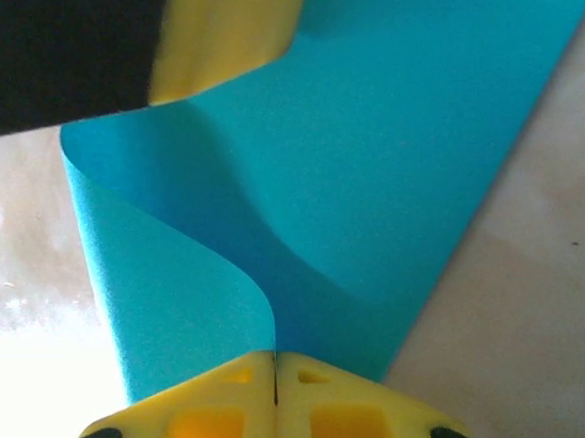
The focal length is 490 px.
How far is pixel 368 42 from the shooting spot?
0.280 feet

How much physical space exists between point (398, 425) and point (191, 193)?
69 millimetres

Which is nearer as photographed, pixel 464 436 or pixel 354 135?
pixel 464 436

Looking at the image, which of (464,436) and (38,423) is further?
(38,423)

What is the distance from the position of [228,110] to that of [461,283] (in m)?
0.059

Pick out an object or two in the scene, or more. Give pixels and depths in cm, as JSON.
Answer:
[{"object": "blue paper", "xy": [405, 116], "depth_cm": 8.4}]

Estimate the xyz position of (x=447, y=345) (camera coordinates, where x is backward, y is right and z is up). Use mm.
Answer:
(-86, 27, -22)

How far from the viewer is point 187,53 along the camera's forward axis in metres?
0.059

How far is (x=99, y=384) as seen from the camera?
154 mm

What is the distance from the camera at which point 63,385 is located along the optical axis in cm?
16.9

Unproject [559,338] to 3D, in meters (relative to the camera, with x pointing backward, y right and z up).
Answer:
(-0.075, 0.040, -0.018)

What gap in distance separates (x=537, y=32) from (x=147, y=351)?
11.1cm

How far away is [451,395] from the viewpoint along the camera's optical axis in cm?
8.7

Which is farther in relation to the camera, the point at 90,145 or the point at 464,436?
the point at 90,145

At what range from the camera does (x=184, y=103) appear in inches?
4.36

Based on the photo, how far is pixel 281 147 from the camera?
9.9 cm

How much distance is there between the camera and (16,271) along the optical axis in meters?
0.180
